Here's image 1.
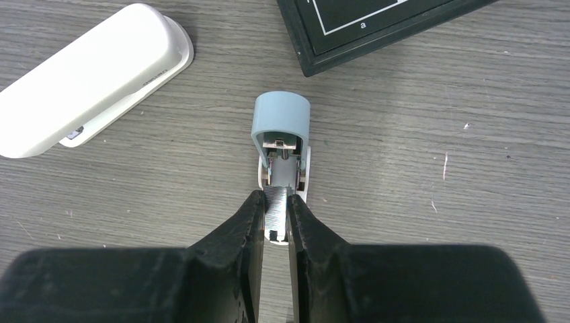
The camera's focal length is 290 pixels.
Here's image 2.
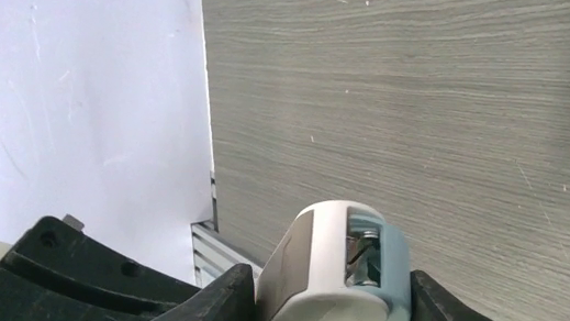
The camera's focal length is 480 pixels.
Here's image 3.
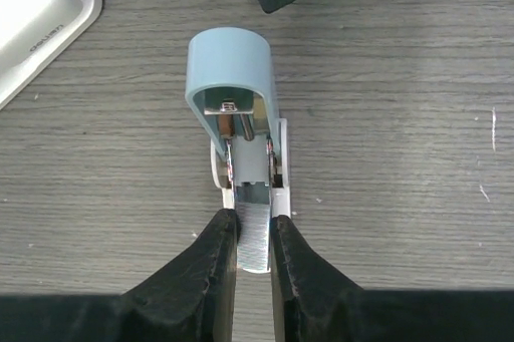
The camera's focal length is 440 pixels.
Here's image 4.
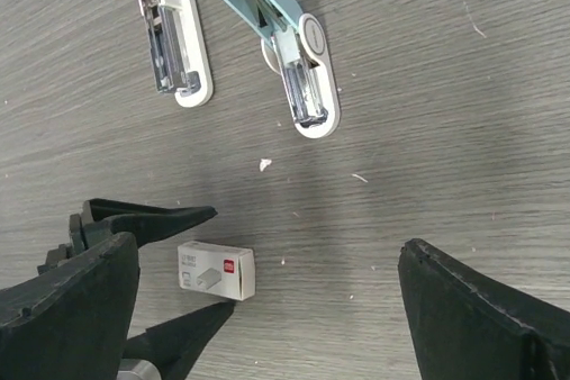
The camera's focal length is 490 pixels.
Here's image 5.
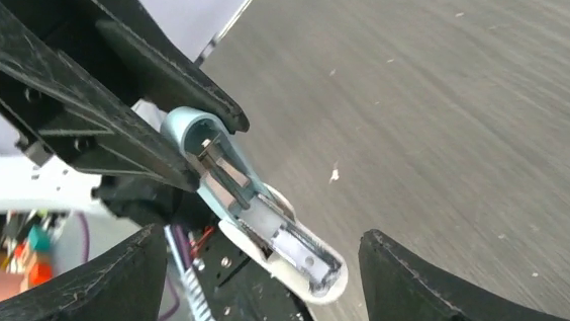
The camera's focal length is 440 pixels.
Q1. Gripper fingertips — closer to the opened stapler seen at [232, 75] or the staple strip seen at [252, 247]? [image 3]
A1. the staple strip

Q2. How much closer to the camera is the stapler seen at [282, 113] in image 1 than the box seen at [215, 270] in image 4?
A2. 21.7 cm

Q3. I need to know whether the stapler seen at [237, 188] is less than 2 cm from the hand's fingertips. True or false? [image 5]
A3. false

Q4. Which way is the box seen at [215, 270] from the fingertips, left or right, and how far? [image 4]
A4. 3.7 cm left

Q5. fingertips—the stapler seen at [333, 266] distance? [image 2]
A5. 2.5 cm

